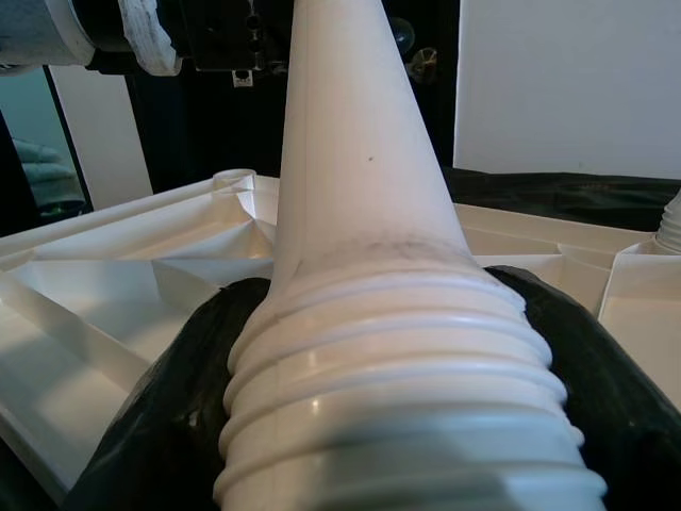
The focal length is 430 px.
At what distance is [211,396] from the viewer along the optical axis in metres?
0.061

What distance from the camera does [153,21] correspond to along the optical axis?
6.78 inches

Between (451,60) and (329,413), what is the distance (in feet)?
2.256

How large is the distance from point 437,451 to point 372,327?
0.057ft

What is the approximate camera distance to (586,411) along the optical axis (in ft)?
0.200

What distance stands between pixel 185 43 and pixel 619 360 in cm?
18.8

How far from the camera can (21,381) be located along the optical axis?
231mm

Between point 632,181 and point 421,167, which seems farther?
point 632,181

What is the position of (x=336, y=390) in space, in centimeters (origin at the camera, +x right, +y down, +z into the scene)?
(0.0, 1.9, 5.8)

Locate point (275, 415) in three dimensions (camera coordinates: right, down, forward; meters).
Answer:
(-0.009, 0.022, 0.058)

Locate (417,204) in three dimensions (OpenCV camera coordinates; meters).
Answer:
(0.012, -0.007, 0.066)

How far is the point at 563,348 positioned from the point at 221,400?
5.2 centimetres

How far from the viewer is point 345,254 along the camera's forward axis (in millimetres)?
61

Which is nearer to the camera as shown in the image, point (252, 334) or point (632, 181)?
point (252, 334)

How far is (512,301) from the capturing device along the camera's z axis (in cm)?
6.4

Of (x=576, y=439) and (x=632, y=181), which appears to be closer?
(x=576, y=439)

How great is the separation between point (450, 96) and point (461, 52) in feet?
0.203

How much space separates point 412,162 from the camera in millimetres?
71

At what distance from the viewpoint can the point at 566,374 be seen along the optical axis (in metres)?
0.064

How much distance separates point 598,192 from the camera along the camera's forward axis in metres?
0.482
